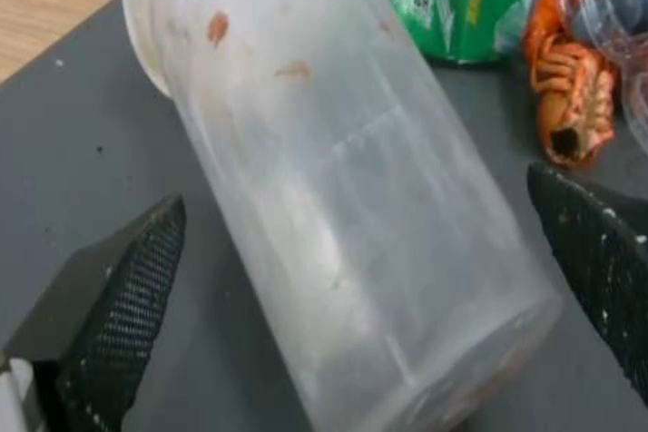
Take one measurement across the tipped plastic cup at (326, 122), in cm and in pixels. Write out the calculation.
Real size: about 6.4 cm
Endpoints: (204, 172), (435, 78)
Size in pixels = sqrt((435 - 204)^2 + (172 - 78)^2) = 249 px
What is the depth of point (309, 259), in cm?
9.2
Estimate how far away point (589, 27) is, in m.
0.188
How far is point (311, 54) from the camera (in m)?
0.104
